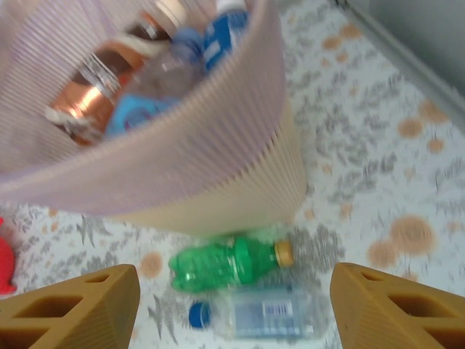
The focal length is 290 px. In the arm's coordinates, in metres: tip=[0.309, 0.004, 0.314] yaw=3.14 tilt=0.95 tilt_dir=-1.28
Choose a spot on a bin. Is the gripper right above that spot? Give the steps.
Bin: at (203, 167)
Going straight down, the gripper lands at: (328, 298)
Error right in the picture ≈ -0.045 m
Error up in the picture ≈ 0.075 m
Picture right, in the arm's axes = (cos(yaw), sin(yaw)) = (cos(3.14), sin(3.14)) = (-1.000, 0.002)
Picture up, in the arm's axes = (-sin(yaw), cos(yaw)) = (-0.002, -1.000)
Move = error right · picture right + error up · picture up = -0.045 · (-1.000, 0.002) + 0.075 · (-0.002, -1.000) = (0.045, -0.075) m
Target = tip + move = (0.309, 0.004) + (0.045, -0.075) = (0.354, -0.071) m
Distance to move = √(0.045² + (-0.075)²) = 0.087 m
Lined up (within 0.02 m)? 0.087 ≥ 0.02, so no
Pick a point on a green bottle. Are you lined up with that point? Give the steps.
Green bottle: at (229, 263)
Going straight down, the gripper lands at: (328, 298)
Error right in the picture ≈ -0.104 m
Error up in the picture ≈ 0.039 m
Picture right, in the arm's axes = (cos(yaw), sin(yaw)) = (cos(3.14), sin(3.14)) = (-1.000, 0.002)
Picture up, in the arm's axes = (-sin(yaw), cos(yaw)) = (-0.002, -1.000)
Move = error right · picture right + error up · picture up = -0.104 · (-1.000, 0.002) + 0.039 · (-0.002, -1.000) = (0.104, -0.039) m
Target = tip + move = (0.309, 0.004) + (0.104, -0.039) = (0.413, -0.035) m
Distance to move = √(0.104² + (-0.039)²) = 0.111 m
Lined up (within 0.02 m)? 0.111 ≥ 0.02, so no
